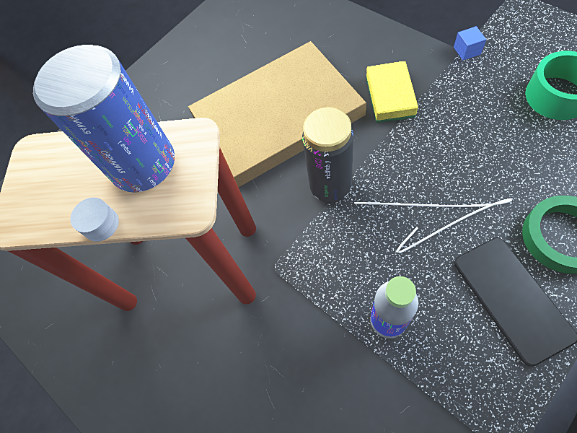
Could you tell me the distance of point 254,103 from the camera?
724 millimetres

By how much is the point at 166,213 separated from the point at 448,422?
412mm

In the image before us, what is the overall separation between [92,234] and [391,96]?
50.8 centimetres

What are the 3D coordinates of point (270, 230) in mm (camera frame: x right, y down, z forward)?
(-27, 21, 659)

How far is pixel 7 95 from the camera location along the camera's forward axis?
2053 millimetres

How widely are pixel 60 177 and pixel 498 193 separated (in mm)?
568

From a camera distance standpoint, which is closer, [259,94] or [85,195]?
[85,195]

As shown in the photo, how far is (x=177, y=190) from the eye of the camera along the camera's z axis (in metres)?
0.408

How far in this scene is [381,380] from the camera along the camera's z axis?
552 mm

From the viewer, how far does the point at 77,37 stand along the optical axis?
7.110 ft

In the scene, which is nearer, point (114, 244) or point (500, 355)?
point (500, 355)

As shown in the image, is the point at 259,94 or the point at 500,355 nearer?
the point at 500,355

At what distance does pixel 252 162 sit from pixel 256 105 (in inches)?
4.34

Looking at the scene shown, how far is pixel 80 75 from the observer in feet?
1.033

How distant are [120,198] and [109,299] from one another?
0.221 meters

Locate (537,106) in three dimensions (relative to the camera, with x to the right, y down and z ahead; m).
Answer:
(0.387, -0.171, 0.681)

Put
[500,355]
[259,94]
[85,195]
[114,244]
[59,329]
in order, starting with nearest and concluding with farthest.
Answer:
[85,195]
[500,355]
[59,329]
[114,244]
[259,94]

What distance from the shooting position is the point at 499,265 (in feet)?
1.921

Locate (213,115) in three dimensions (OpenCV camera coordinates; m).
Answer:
(-0.123, -0.168, 0.724)

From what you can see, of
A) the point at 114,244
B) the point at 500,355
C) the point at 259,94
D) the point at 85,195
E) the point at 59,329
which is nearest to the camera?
the point at 85,195

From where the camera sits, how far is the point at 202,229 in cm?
38.8

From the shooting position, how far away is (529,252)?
59.6 centimetres

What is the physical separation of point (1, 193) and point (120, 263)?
0.832 ft
